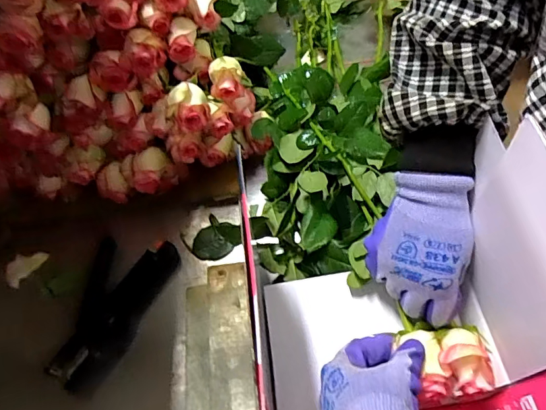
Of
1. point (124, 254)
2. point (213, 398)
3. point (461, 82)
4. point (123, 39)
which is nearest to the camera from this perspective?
point (461, 82)

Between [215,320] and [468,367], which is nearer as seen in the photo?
[468,367]

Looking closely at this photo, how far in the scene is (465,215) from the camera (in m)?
0.335

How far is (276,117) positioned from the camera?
56.8cm

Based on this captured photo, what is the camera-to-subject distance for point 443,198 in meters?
0.332

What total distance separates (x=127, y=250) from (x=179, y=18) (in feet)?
0.971

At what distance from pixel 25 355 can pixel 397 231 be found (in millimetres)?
460

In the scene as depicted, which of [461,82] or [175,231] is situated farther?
[175,231]

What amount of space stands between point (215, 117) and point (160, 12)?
0.442ft

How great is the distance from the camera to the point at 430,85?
0.337 m

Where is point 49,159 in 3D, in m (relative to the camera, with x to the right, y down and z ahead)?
(-0.286, -0.060, 0.544)

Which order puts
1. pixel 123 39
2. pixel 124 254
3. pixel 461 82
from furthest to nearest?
1. pixel 124 254
2. pixel 123 39
3. pixel 461 82

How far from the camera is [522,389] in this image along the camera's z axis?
1.048 feet

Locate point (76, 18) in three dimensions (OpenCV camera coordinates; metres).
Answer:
(-0.214, -0.205, 0.448)

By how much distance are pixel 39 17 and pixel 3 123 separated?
12.1 centimetres

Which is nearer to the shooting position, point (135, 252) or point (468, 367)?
point (468, 367)

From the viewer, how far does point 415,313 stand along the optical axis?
361 mm

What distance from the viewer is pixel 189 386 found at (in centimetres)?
44.2

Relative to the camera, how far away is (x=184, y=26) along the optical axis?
492 mm

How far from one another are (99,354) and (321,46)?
1.829 feet

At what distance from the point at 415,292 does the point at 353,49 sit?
53.2cm

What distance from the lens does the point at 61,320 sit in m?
0.530

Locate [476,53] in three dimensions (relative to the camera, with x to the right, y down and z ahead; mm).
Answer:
(155, -116, 304)
